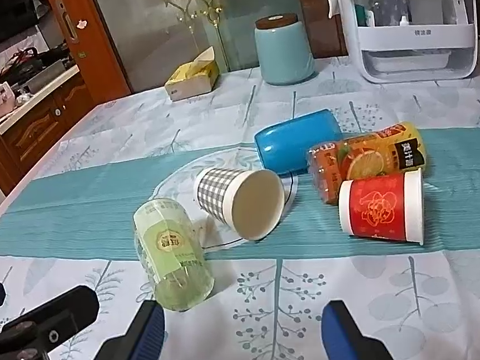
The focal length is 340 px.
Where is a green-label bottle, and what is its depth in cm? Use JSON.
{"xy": [173, 252], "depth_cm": 29.3}
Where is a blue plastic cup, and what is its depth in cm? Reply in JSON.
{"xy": [297, 139], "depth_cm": 39.2}
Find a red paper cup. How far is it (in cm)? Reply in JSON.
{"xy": [381, 209], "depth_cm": 27.9}
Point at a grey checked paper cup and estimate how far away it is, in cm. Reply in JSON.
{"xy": [240, 195], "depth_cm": 32.4}
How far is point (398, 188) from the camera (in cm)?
27.2
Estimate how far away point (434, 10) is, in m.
0.456
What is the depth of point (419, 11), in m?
0.468
